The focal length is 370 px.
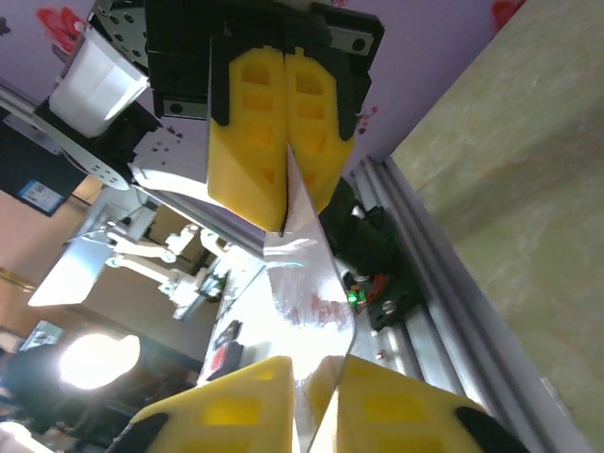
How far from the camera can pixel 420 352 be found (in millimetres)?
334

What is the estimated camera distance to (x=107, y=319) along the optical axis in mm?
3093

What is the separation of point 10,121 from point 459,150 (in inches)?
33.95

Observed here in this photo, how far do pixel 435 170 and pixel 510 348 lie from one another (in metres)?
0.27

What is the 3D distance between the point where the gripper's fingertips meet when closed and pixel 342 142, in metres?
0.08

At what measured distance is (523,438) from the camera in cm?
22.7

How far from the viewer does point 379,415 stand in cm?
6.9

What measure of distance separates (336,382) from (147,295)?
3476 mm

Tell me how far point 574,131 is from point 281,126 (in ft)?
1.04

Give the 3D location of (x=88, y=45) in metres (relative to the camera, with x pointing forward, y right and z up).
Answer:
(0.285, -0.170, 0.142)

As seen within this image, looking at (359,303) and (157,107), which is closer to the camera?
(157,107)

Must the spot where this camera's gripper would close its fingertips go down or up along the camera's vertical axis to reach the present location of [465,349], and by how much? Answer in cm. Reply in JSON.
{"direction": "down", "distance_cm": 6.3}

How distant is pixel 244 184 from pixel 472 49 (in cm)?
66.5

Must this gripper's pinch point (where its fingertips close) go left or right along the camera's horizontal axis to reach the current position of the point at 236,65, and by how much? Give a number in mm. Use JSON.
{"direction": "left", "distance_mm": 25}

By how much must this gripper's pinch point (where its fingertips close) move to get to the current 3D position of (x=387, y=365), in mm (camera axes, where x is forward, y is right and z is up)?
(264, 79, -99)

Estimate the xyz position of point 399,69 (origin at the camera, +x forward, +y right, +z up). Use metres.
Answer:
(0.646, 0.168, 0.279)

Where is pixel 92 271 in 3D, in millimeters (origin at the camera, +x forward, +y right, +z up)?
(951, -555, -115)

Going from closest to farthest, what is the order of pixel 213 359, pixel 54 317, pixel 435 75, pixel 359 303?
pixel 359 303
pixel 435 75
pixel 213 359
pixel 54 317

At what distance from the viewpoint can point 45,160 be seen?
78.1 centimetres

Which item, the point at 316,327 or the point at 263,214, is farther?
the point at 263,214

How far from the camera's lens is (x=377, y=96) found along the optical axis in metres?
0.67

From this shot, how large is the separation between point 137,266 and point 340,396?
1.33 m

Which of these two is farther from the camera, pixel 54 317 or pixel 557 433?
pixel 54 317

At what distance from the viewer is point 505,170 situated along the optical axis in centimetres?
37.0

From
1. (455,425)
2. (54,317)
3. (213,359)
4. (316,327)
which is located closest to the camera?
(455,425)

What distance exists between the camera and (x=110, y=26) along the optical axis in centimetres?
24.8

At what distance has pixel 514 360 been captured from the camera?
0.847 ft
